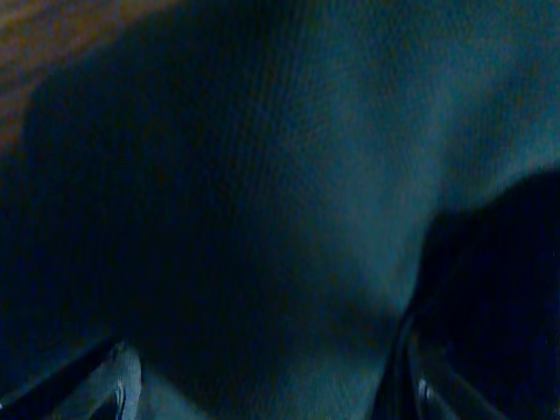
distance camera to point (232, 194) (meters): 0.096
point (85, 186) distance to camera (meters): 0.083
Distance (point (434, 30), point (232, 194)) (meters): 0.073
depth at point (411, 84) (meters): 0.110
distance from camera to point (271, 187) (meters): 0.099
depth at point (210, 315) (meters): 0.105
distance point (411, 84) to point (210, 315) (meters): 0.087
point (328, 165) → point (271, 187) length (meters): 0.017
